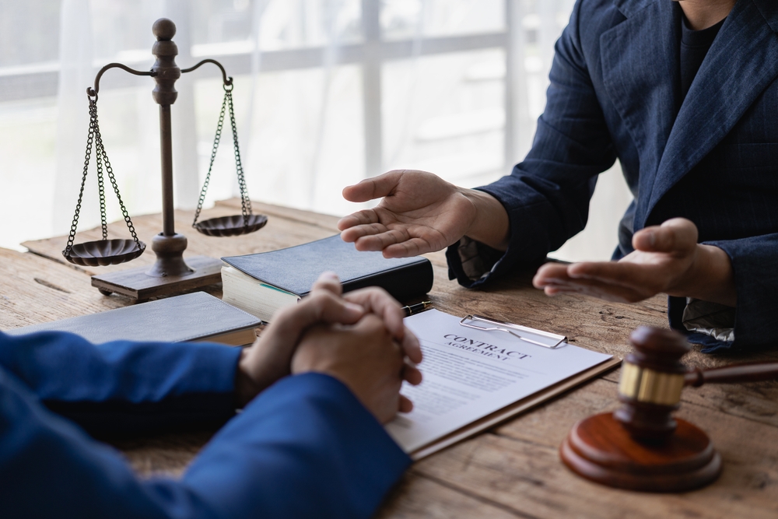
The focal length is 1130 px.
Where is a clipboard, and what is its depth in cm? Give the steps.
Pixel: (524, 401)
Edges: (411, 457), (566, 342)
Size in the image = √((566 - 411)² + (457 - 342)²) = 193 px
Physical size ≈ 20.0 cm
Distance = focal length × physical size / size in the image = 1130 × 20.0 / 193 = 117.1 cm
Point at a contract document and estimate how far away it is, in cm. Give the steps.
Pixel: (477, 376)
Edges: (387, 425), (609, 355)
Size in the image = √((609 - 387)² + (425 - 355)²) = 233 px
Physical size ≈ 24.7 cm
Distance = focal length × physical size / size in the image = 1130 × 24.7 / 233 = 119.8 cm
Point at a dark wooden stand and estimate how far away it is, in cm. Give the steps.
Pixel: (166, 240)
Edges: (162, 293), (169, 20)
Size in the image = √((169 - 162)² + (293 - 20)²) = 273 px
Physical size ≈ 36.6 cm
Distance = focal length × physical size / size in the image = 1130 × 36.6 / 273 = 151.5 cm
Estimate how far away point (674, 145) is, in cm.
149.2
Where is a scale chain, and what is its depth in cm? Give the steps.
Pixel: (101, 182)
Edges: (95, 95), (103, 238)
Size in the image = √((103 - 95)² + (238 - 95)²) = 143 px
Physical size ≈ 19.0 cm
Distance = focal length × physical size / size in the image = 1130 × 19.0 / 143 = 150.1 cm
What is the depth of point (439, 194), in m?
1.514
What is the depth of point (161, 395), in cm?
108.9
